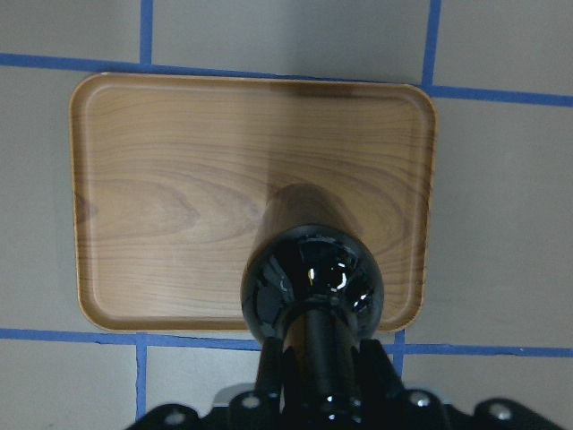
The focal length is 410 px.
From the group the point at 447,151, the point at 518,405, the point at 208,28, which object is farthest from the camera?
the point at 447,151

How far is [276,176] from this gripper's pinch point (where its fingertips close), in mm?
226

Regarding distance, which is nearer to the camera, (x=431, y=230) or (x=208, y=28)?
(x=208, y=28)

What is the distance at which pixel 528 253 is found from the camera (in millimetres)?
395

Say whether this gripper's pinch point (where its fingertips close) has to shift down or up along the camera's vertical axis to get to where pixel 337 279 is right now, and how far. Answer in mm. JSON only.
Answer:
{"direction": "up", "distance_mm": 28}

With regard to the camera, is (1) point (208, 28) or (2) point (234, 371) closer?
(1) point (208, 28)

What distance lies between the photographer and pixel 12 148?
35.2 cm

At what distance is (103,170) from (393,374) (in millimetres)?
310

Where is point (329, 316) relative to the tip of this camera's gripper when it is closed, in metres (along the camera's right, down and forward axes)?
(0.004, -0.016, 0.011)

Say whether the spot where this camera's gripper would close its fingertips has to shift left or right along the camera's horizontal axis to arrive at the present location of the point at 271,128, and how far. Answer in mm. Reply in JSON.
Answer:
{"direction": "left", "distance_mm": 28}

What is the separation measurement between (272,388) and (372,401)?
3.1 centimetres

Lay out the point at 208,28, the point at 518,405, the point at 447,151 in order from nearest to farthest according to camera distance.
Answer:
the point at 518,405 < the point at 208,28 < the point at 447,151

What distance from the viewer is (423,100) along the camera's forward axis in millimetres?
360

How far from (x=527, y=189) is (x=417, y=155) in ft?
0.368

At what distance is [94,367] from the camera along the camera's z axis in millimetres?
386

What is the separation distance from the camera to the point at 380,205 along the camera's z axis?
375mm

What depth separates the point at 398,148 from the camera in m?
0.368

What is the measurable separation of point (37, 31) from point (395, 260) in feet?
1.194

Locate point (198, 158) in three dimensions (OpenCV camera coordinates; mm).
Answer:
(-80, -49, 360)

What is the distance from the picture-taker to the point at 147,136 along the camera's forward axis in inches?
13.95

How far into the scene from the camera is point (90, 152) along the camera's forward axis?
354 millimetres

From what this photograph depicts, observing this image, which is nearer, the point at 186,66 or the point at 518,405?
the point at 518,405

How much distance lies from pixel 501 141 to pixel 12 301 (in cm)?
46.5

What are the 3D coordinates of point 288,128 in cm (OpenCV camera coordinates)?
(-0.2, -7.4, 36.0)

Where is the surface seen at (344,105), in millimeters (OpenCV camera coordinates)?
(47, -94, 360)

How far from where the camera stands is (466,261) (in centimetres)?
39.2

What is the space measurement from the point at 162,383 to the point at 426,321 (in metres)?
0.259
